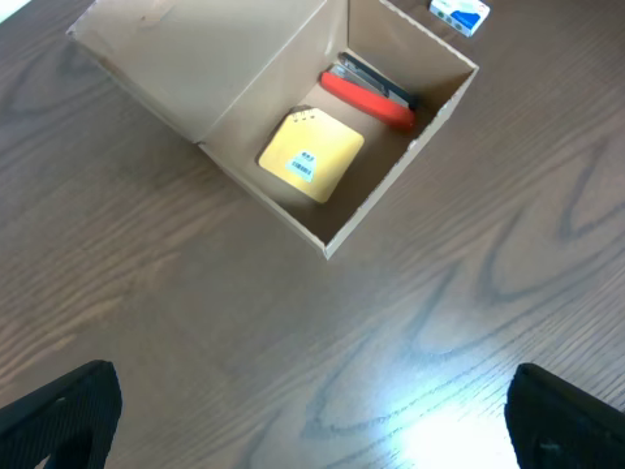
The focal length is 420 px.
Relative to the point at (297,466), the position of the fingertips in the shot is higher.
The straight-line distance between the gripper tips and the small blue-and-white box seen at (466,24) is 45 cm.
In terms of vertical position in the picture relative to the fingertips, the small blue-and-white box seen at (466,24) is further up.
